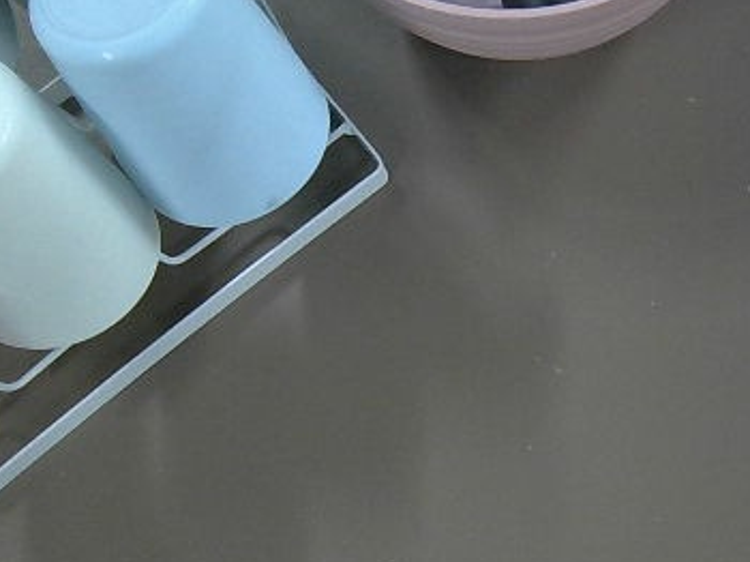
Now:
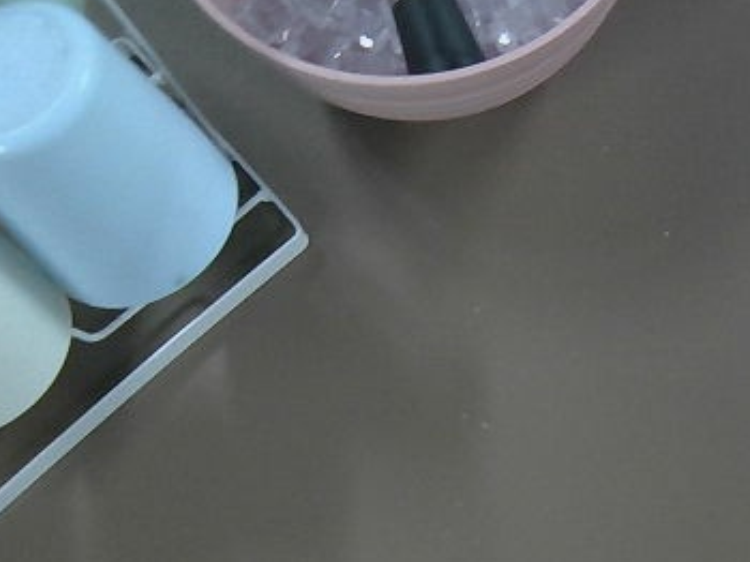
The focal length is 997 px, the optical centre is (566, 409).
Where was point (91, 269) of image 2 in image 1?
[184, 184]
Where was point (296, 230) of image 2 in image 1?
[378, 165]
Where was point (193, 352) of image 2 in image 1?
[271, 282]
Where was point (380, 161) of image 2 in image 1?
[464, 101]
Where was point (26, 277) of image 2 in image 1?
[121, 190]
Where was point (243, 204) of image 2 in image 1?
[331, 133]
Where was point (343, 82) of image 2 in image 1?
[437, 12]
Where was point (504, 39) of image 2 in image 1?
out of view
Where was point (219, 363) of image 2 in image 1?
[296, 294]
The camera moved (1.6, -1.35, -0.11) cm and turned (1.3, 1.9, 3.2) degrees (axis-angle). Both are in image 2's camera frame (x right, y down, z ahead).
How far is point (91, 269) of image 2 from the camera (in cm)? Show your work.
Match in image 1: (184, 184)
Lens distortion: small
Without the rotation = (184, 184) rotated by (-1.3, -1.9, -3.2) degrees = (136, 228)
Disparity in x = 136 - 91 = 45 px
Pixels from centre = 136 - 566 = -430 px
Depth = (focal length * move right - pixels from centre * move ahead) / disparity = (997 * 1.6 - (-430) * (-0.11)) / 45 = (1595.2 - 47.3) / 45 = 1547.9 / 45 = 34.4 cm
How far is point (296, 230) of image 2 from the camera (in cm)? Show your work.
Match in image 1: (378, 165)
Lens distortion: small
Without the rotation = (378, 165) rotated by (-1.3, -1.9, -3.2) degrees = (332, 199)
Disparity in x = 332 - 296 = 36 px
Pixels from centre = 332 - 566 = -234 px
Depth = (focal length * move right - pixels from centre * move ahead) / disparity = (997 * 1.6 - (-234) * (-0.11)) / 36 = (1595.2 - 25.74) / 36 = 1569.46 / 36 = 43.6 cm
